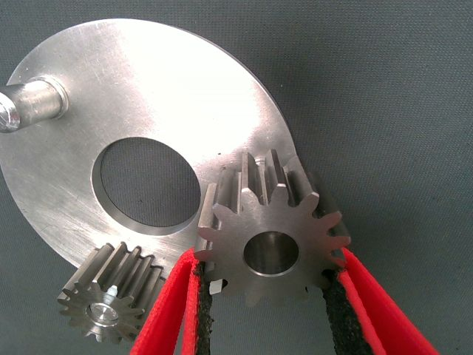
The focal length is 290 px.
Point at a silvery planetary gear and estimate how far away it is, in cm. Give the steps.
Position in the image: (264, 242)
Endpoints: (221, 175), (305, 286)
Size in pixels = √((305 − 221)² + (286 − 175)²) = 139 px
Actual size ≈ 4.0 cm
Depth = focal length × actual size / size in pixels = 290 × 4.0 / 139 = 8.3 cm
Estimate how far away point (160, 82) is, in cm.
10.7
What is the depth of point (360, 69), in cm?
10.6
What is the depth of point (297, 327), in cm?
17.1
